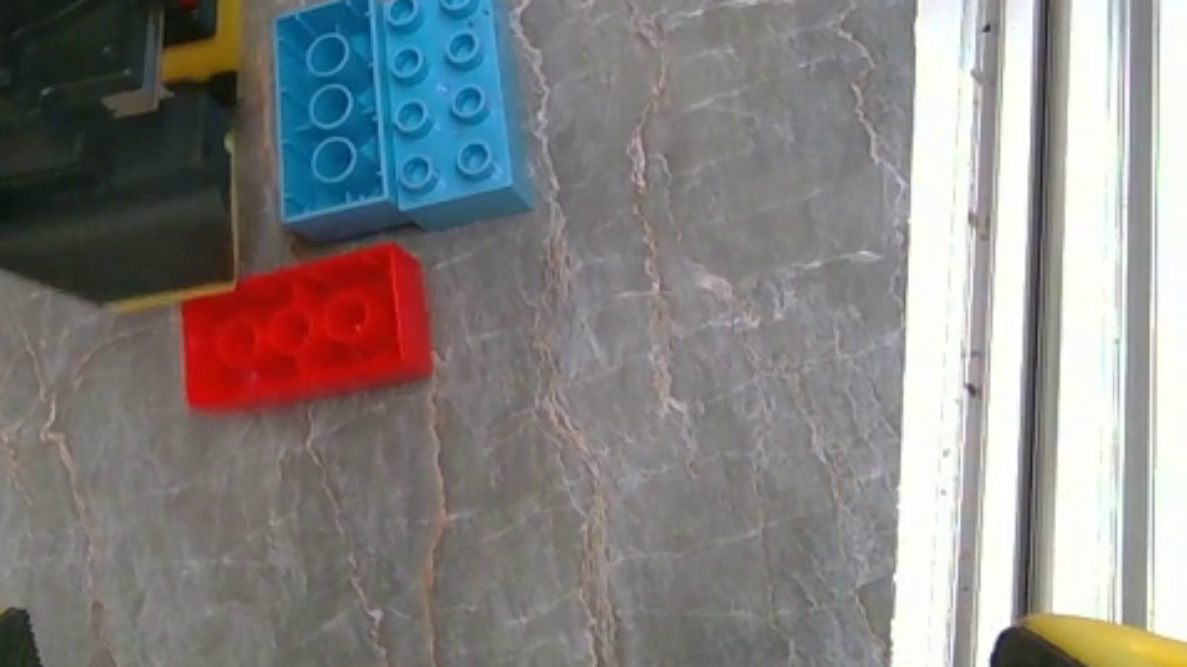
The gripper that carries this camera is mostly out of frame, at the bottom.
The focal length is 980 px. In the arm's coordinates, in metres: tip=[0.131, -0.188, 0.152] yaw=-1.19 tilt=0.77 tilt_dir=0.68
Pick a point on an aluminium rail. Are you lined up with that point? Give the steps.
Aluminium rail: at (1111, 190)
Going straight down, the gripper lands at: (698, 605)
Offset right in the picture ≈ 0.100 m
Offset up in the picture ≈ 0.090 m
Picture right, in the arm's axes = (cos(yaw), sin(yaw)) = (cos(-1.19), sin(-1.19)) = (0.372, -0.928)
Picture up, in the arm's axes = (-sin(yaw), cos(yaw)) = (0.928, 0.372)
Move = offset right × picture right + offset up × picture up = 0.100 × (0.372, -0.928) + 0.090 × (0.928, 0.372) = (0.121, -0.059) m
New position = tip + move = (0.131, -0.188) + (0.121, -0.059) = (0.252, -0.247) m
Length of the move = √(0.121² + (-0.059)²) = 0.135 m
Lined up (within 0.02 m)? 0.135 ≥ 0.02, so no
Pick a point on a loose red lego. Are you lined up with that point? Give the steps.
Loose red lego: at (307, 327)
Going straight down, the gripper lands at: (698, 605)
Offset right in the picture ≈ -0.092 m
Offset up in the picture ≈ 0.069 m
Picture right, in the arm's axes = (cos(yaw), sin(yaw)) = (cos(-1.19), sin(-1.19)) = (0.372, -0.928)
Picture up, in the arm's axes = (-sin(yaw), cos(yaw)) = (0.928, 0.372)
Move = offset right × picture right + offset up × picture up = -0.092 × (0.372, -0.928) + 0.069 × (0.928, 0.372) = (0.030, 0.111) m
New position = tip + move = (0.131, -0.188) + (0.030, 0.111) = (0.161, -0.077) m
Length of the move = √(0.030² + 0.111²) = 0.115 m
Lined up (within 0.02 m)? 0.115 ≥ 0.02, so no
